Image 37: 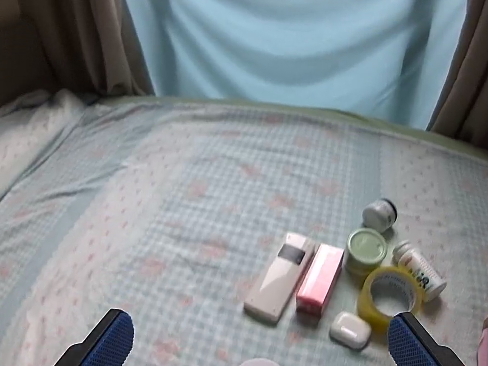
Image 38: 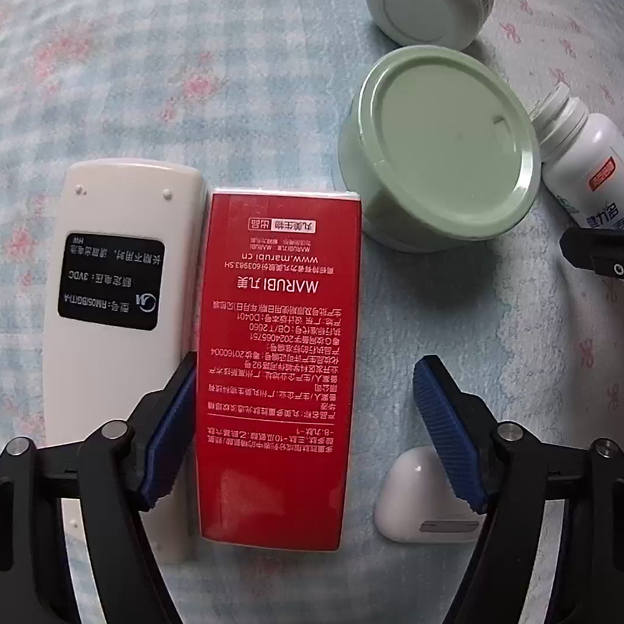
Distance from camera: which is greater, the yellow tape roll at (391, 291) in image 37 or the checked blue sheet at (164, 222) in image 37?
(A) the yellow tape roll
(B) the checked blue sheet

B

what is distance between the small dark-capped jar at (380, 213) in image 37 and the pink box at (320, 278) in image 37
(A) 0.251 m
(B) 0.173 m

B

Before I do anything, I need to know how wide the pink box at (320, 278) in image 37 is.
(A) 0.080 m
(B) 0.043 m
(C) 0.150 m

B

